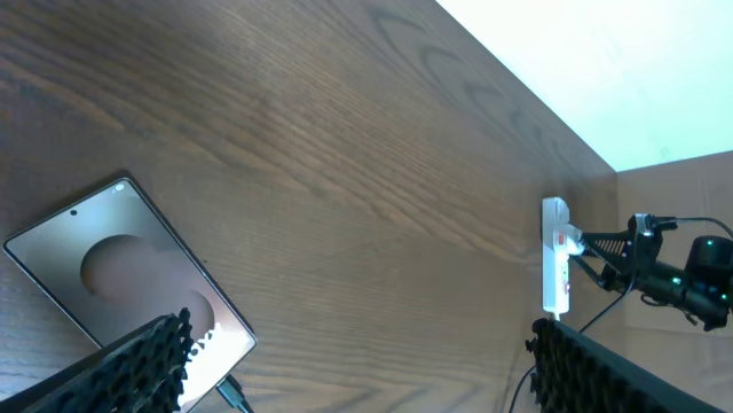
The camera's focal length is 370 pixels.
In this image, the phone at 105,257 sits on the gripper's left.
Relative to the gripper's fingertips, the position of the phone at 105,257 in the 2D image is higher.
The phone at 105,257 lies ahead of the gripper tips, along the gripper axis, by 13.5 cm.
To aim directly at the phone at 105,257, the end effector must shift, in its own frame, down.
